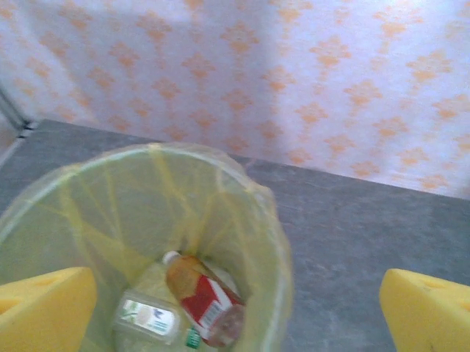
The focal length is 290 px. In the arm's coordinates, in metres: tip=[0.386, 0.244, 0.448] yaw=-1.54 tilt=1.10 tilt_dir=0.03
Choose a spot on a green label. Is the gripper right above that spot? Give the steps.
Green label: at (193, 340)
Going straight down, the gripper lands: below the picture
Gap right in the picture ≈ -0.066 m
Gap up in the picture ≈ 0.027 m
Picture right, in the arm's axes = (cos(yaw), sin(yaw)) = (cos(-1.54), sin(-1.54)) = (0.031, -1.000)
Picture up, in the arm's axes = (-sin(yaw), cos(yaw)) = (1.000, 0.031)
Move = gap right × picture right + gap up × picture up = -0.066 × (0.031, -1.000) + 0.027 × (1.000, 0.031) = (0.025, 0.067) m
New position = tip + move = (0.386, 0.244) + (0.025, 0.067) = (0.411, 0.311) m
Distance to move = √(0.025² + 0.067²) = 0.072 m
Lined up (within 0.02 m)? 0.072 ≥ 0.02, so no
